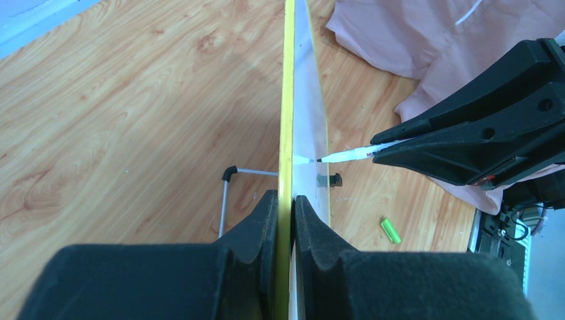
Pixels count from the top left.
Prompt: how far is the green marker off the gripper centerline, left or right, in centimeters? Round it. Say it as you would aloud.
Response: Right by fifteen centimetres

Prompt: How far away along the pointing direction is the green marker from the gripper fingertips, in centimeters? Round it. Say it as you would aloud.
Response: Thirteen centimetres

